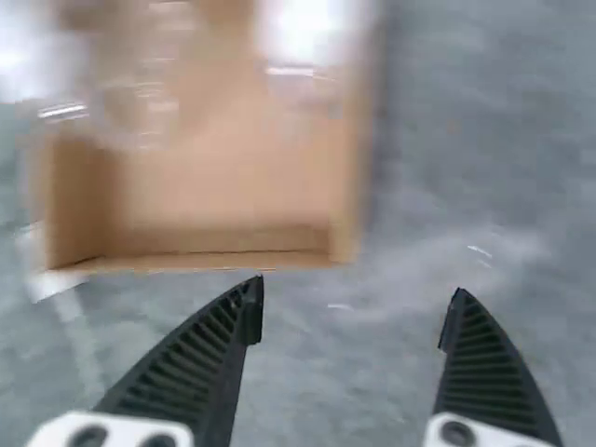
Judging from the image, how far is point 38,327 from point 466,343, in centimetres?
Roughly 26.0 centimetres.

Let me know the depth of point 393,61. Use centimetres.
The depth is 24.4 centimetres.

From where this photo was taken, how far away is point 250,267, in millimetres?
Estimated at 230 millimetres.

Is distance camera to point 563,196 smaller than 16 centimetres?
Nope.

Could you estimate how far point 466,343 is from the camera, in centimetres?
I'd estimate 10.2 centimetres.

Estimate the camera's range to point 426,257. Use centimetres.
24.8 centimetres, roughly.

